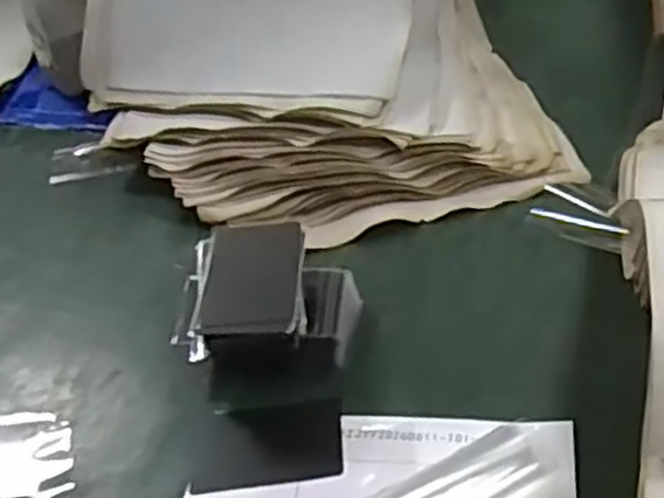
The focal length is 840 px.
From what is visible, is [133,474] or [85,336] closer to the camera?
[133,474]

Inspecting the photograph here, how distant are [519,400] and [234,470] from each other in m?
0.167

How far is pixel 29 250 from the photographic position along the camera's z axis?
0.631 metres

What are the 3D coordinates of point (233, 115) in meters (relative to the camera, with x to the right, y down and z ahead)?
(-0.077, -0.106, 0.671)

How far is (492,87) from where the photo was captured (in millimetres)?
702

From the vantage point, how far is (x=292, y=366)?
20.37 inches

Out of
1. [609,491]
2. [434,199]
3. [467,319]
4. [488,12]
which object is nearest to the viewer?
[609,491]

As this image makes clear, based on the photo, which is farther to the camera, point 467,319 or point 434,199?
point 434,199

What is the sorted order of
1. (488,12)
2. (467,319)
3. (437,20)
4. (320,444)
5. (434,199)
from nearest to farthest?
(320,444) < (467,319) < (434,199) < (437,20) < (488,12)

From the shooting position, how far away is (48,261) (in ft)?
2.032

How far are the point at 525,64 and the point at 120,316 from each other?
0.428 meters

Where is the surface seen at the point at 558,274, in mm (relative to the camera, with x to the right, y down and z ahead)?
(151, 17, 547)

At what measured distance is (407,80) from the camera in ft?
2.181

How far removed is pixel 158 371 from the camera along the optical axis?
537 mm

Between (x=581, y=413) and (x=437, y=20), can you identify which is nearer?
(x=581, y=413)

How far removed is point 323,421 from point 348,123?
248 mm

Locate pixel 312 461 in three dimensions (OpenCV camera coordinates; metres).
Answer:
(-0.010, 0.119, 0.476)

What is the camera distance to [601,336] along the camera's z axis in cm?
49.6

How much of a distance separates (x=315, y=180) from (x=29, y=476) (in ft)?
0.887

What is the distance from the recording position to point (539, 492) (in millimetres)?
432

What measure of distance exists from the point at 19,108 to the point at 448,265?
0.448 meters

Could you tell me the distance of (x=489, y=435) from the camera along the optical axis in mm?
463
